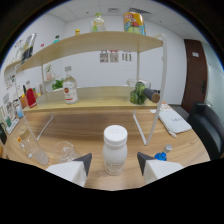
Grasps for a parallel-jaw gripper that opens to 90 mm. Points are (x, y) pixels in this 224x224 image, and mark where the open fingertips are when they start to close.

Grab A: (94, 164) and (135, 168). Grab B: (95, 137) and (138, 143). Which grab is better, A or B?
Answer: B

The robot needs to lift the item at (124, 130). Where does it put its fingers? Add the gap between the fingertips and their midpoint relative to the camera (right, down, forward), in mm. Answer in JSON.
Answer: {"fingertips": [[98, 145], [132, 146]], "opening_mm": 62, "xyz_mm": [6, 60, 150]}

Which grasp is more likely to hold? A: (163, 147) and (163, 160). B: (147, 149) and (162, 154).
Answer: A

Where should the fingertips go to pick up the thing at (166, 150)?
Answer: [[158, 149], [169, 158]]

